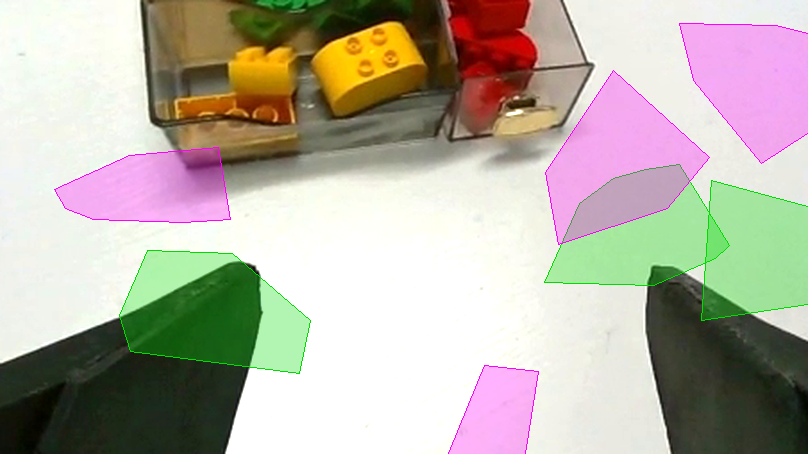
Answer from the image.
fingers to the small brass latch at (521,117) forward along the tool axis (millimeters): 217
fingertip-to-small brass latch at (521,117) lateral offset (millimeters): right: 31
